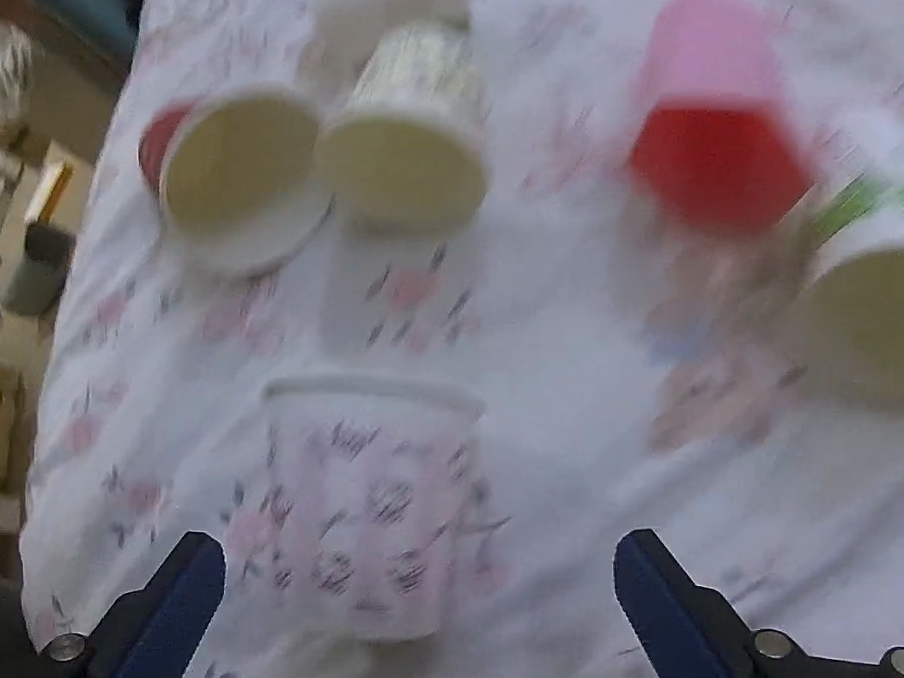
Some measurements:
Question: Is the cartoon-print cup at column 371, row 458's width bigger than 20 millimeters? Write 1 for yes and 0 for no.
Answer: 1

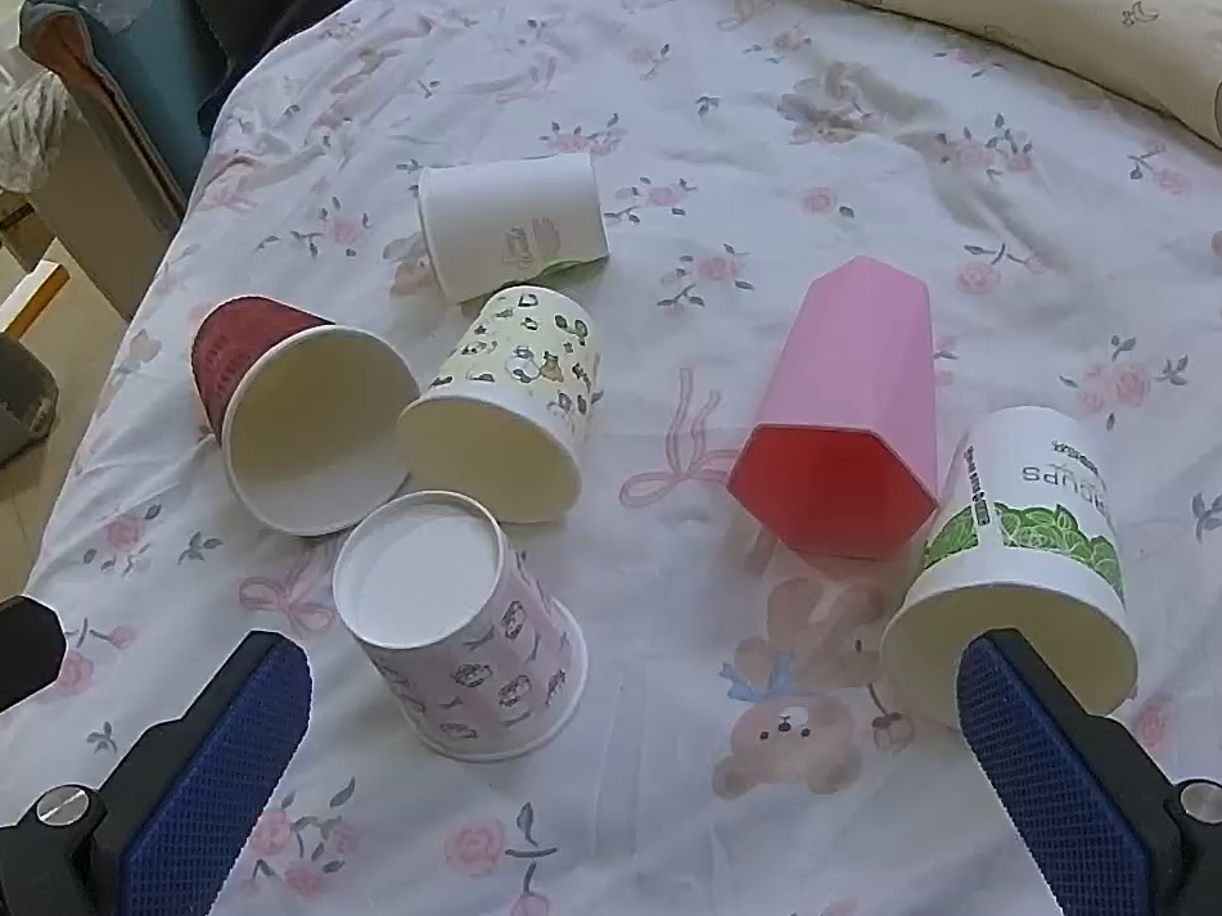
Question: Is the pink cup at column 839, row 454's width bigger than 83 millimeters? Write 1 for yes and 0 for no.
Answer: 0

